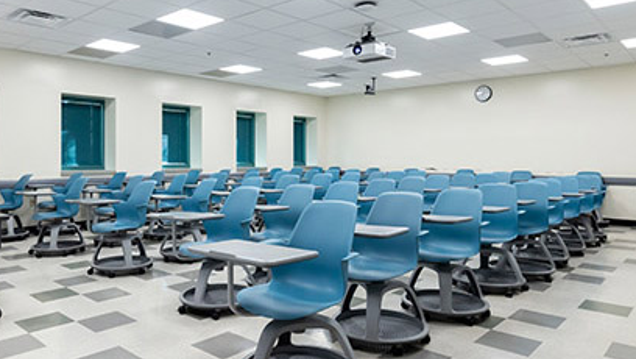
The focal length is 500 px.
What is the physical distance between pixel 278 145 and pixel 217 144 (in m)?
1.96

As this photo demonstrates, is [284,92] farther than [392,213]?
Yes

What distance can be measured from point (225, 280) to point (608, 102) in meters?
8.68

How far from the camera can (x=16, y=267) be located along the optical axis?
200 inches

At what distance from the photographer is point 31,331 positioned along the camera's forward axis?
3174 mm

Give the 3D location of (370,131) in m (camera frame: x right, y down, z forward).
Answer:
(1.28, -1.19, 13.13)

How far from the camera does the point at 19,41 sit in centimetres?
722

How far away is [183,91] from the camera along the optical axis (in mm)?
10303

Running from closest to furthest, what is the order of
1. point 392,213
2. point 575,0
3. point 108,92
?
point 392,213 → point 575,0 → point 108,92

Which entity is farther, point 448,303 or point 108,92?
point 108,92

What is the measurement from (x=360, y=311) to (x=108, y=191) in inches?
219

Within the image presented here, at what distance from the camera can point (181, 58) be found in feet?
28.2

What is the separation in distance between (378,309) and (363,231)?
50 cm

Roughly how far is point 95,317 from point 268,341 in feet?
6.05

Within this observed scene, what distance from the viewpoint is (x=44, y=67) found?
8.17 meters

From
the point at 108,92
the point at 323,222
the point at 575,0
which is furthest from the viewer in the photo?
the point at 108,92

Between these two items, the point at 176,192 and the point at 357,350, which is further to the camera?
the point at 176,192

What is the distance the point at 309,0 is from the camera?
577 cm

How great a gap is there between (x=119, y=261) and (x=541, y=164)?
28.9 feet

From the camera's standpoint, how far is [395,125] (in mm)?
12718

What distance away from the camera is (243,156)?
1230cm

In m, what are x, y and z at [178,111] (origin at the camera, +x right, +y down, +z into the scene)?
(-3.08, -1.47, 10.72)

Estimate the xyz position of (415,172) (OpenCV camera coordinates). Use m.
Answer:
(1.64, -0.10, 8.84)
